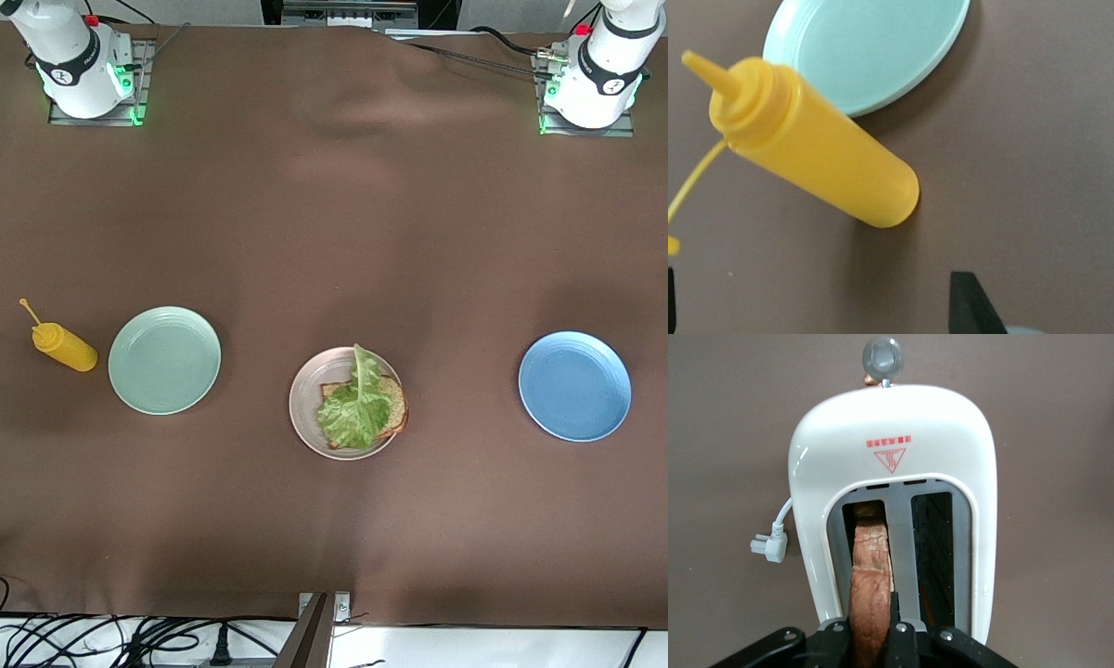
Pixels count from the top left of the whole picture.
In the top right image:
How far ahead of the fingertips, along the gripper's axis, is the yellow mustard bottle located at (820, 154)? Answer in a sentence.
The forward offset of the yellow mustard bottle located at (820, 154) from the gripper's fingertips along the approach axis is 75 mm.

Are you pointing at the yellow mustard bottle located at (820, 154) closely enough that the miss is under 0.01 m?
No

